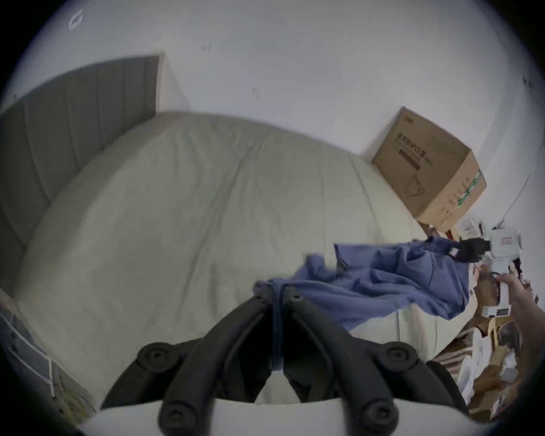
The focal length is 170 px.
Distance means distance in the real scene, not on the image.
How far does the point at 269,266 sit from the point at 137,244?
0.258 m

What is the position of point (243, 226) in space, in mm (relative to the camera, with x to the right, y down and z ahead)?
(-62, 19, 355)

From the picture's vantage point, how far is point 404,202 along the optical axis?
775 millimetres

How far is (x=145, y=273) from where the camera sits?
0.225 m

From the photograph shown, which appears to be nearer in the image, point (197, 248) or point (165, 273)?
point (165, 273)

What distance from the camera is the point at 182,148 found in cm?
50.5

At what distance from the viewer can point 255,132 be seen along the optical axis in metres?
0.752

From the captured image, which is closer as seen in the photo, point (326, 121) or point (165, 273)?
point (165, 273)

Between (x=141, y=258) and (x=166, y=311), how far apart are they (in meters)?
0.108

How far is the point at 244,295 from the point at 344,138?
1.107m

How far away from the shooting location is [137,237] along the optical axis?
0.855ft

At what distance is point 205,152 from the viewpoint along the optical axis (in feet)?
1.691

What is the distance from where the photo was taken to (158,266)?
0.243 metres

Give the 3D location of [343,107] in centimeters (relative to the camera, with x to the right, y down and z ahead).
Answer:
(42.8, -67.2, 82.7)

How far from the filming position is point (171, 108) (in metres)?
0.769

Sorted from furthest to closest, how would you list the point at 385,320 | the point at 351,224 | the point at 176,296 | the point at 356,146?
the point at 356,146 > the point at 351,224 > the point at 385,320 > the point at 176,296

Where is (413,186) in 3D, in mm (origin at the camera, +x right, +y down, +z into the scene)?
(787, -180, 715)

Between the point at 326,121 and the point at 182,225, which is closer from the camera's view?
the point at 182,225

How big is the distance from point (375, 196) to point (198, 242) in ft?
2.355

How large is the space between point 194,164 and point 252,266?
1.152ft

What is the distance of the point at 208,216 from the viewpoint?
13.61 inches

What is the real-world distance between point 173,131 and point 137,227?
0.517 meters

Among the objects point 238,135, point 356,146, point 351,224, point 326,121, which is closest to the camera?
point 351,224
